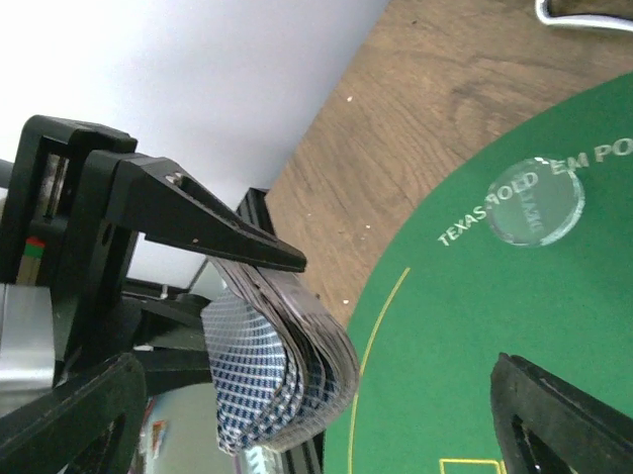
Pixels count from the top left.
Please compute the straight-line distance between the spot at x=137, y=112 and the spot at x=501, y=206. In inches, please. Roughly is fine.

20 inches

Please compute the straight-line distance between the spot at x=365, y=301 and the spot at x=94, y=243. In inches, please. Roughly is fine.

11 inches

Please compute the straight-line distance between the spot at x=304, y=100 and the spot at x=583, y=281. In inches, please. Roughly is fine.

19 inches

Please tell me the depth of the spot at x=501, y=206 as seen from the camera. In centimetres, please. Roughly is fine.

28 centimetres

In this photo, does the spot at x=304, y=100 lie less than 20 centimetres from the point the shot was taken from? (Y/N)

N

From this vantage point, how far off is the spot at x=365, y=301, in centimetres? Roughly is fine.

37 centimetres

